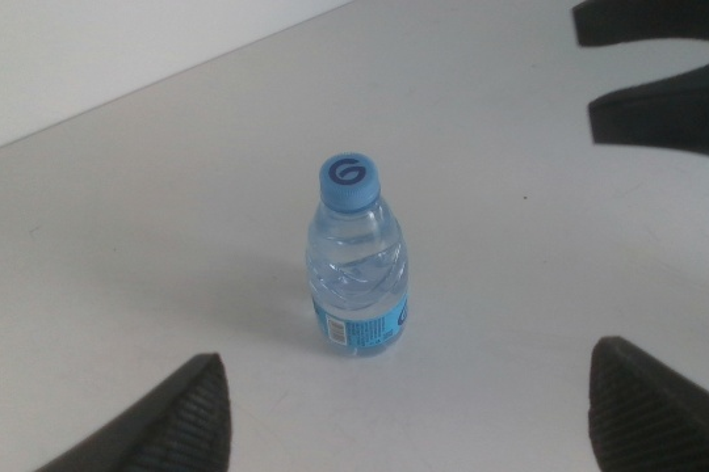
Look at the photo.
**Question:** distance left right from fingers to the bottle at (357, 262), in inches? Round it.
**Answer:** Left by 1in

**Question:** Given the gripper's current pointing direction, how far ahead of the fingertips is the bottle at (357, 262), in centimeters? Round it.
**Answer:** 21cm

